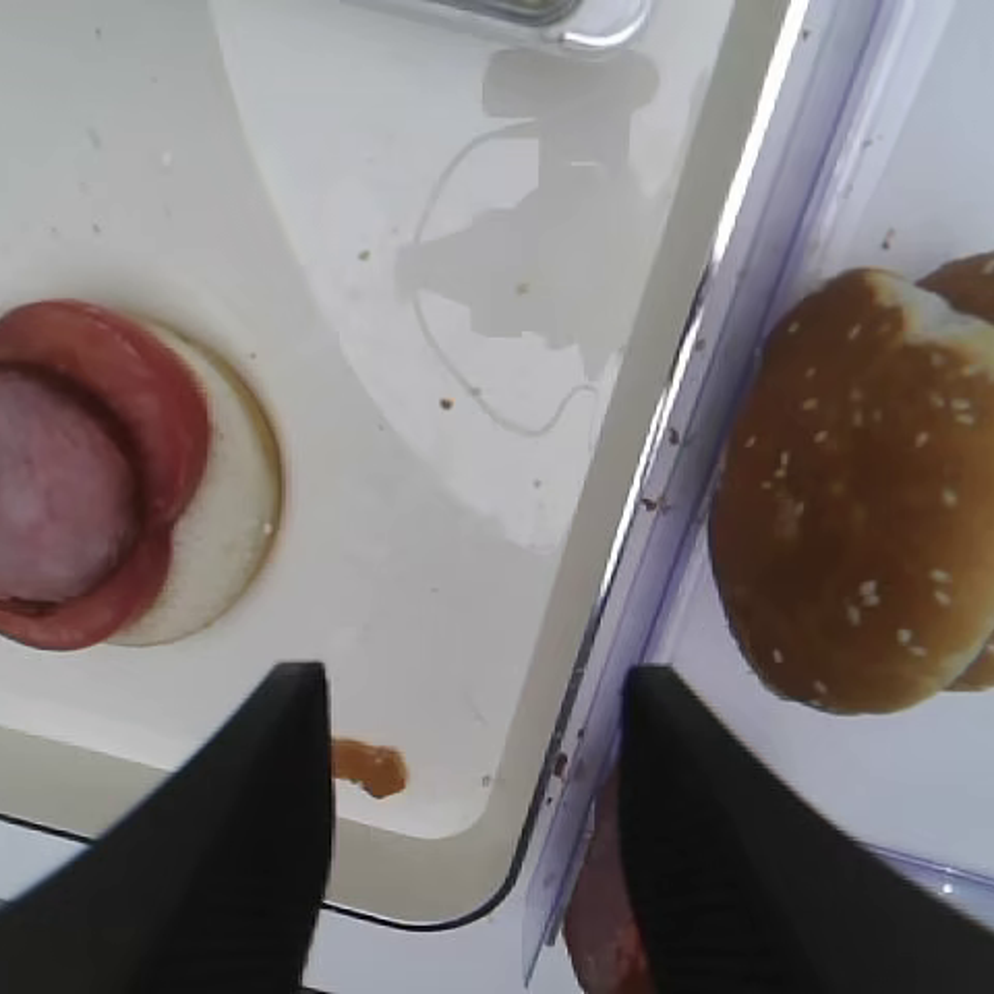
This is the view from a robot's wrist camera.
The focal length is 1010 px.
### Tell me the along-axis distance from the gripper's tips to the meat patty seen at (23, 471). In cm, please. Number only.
11.3

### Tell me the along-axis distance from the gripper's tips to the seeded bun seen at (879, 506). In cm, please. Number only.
5.1

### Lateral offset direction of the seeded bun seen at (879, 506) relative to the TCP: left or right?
right

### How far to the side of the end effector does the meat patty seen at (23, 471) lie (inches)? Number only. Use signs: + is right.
-4.0

